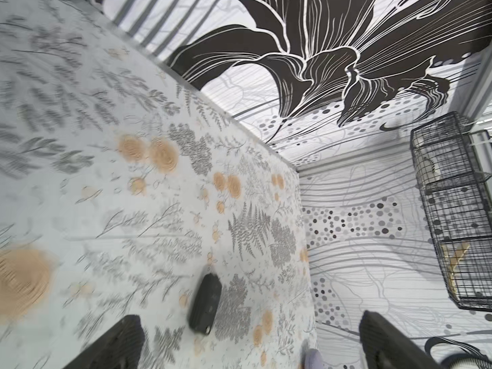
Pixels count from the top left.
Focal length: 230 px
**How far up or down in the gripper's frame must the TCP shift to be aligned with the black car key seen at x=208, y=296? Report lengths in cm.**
Move the gripper 15.9 cm down.

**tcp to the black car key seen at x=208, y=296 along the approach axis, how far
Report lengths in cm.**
Around 14.8 cm forward.

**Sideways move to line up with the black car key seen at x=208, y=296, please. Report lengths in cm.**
Close to 5.1 cm left.

